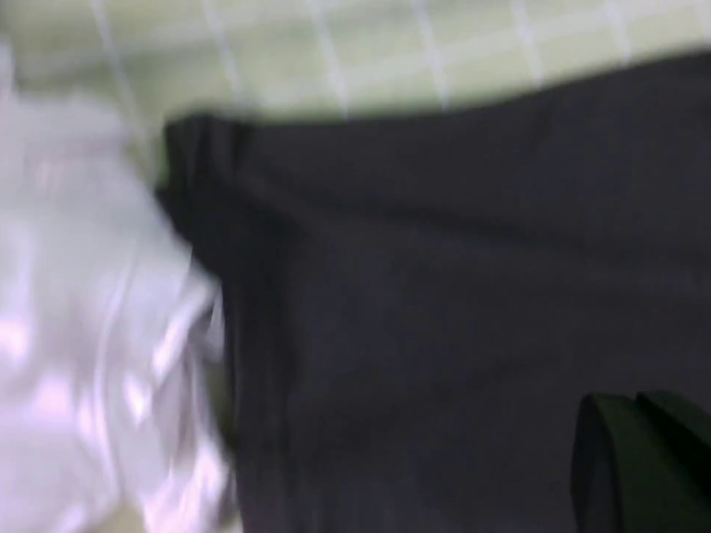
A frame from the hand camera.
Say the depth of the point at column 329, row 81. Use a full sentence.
Looking through the camera, the point at column 329, row 81 is about 30.3 centimeters away.
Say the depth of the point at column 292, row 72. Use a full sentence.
Looking through the camera, the point at column 292, row 72 is about 30.1 centimeters away.
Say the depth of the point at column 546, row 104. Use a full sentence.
Looking through the camera, the point at column 546, row 104 is about 30.5 centimeters away.
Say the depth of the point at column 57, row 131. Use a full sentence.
Looking through the camera, the point at column 57, row 131 is about 25.2 centimeters away.
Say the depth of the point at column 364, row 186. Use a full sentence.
Looking through the camera, the point at column 364, row 186 is about 29.2 centimeters away.
